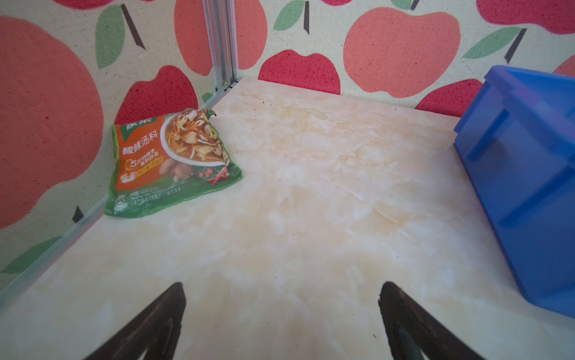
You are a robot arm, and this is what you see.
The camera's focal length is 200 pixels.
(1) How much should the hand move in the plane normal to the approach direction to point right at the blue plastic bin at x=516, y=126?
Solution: 223 millimetres to the right, 41 millimetres up
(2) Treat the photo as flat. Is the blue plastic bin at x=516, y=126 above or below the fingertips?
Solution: above
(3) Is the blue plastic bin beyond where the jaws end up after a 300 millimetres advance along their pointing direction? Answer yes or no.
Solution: no
